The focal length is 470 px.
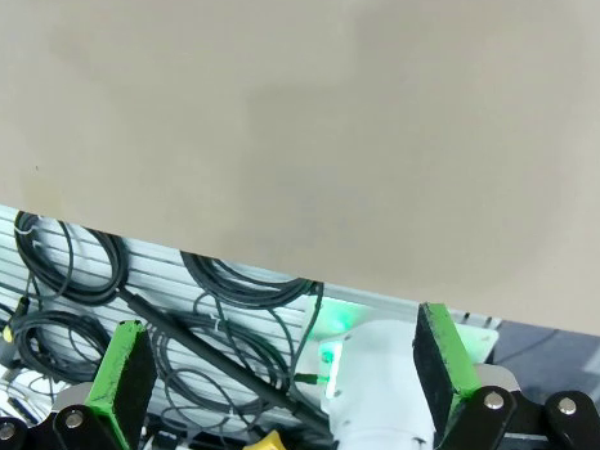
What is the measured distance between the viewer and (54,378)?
2.529 ft

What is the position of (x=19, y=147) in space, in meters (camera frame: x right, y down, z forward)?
(-0.237, -0.066, 0.344)

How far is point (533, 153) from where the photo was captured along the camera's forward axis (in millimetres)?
271

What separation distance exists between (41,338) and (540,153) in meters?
0.804

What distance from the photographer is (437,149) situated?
0.932 feet

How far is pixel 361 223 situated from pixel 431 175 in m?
0.061

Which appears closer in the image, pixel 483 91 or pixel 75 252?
pixel 483 91

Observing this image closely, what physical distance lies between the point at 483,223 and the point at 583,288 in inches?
4.33

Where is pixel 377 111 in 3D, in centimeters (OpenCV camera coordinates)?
(4.8, -6.9, 27.8)

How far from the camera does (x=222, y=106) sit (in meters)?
0.294

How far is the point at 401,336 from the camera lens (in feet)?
1.768

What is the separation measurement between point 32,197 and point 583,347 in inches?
70.36

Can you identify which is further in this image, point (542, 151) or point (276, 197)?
point (276, 197)

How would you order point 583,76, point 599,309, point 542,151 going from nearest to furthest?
point 583,76, point 542,151, point 599,309

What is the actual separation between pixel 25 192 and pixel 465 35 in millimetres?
376

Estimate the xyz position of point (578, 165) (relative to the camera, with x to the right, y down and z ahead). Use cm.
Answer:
(18.4, -3.8, 26.8)

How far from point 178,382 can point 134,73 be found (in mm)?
570

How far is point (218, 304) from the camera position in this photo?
0.596 meters

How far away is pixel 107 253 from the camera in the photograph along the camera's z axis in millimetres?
584

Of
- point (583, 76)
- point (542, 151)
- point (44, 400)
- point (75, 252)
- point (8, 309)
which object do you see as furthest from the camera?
point (44, 400)

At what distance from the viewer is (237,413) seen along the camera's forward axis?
28.56 inches

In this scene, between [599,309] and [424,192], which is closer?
[424,192]

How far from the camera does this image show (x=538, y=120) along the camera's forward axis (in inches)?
10.19
